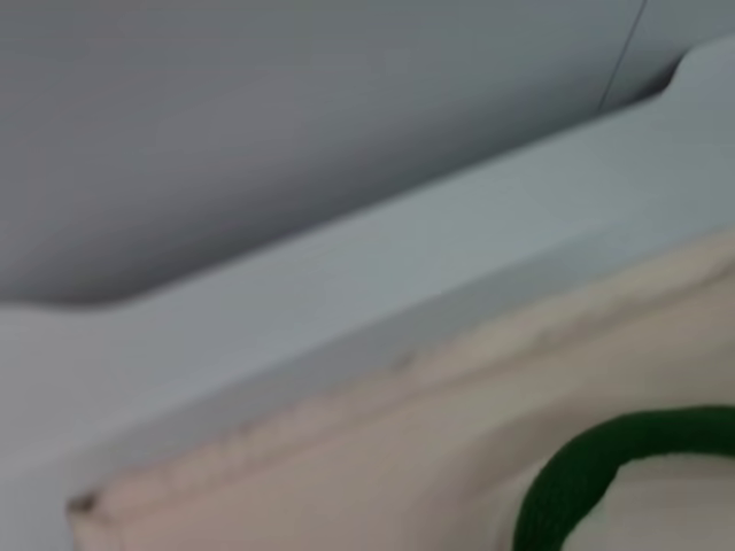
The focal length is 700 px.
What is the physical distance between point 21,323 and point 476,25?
0.744ft

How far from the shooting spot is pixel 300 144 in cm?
31.2

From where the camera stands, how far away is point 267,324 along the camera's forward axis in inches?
11.54

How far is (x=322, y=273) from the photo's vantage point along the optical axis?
30.7 centimetres

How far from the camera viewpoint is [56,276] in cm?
30.9

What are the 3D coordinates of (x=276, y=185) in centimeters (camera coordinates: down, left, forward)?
(-4.4, 3.9, 32.8)

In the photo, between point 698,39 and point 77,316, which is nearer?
point 77,316

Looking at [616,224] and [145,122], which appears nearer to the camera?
[145,122]

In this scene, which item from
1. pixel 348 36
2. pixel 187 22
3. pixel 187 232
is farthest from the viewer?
pixel 187 232

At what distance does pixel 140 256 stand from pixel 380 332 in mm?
117

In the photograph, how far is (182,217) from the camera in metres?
0.315

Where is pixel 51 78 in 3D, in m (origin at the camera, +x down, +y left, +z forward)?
(-0.065, 0.100, 0.230)

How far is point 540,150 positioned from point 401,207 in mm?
81

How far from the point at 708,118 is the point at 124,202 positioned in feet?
0.981

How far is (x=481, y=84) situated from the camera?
1.109ft

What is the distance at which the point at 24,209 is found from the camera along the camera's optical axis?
27.1 centimetres

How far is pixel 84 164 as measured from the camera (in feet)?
0.872

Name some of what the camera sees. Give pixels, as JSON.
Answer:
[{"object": "handle", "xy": [597, 459]}]
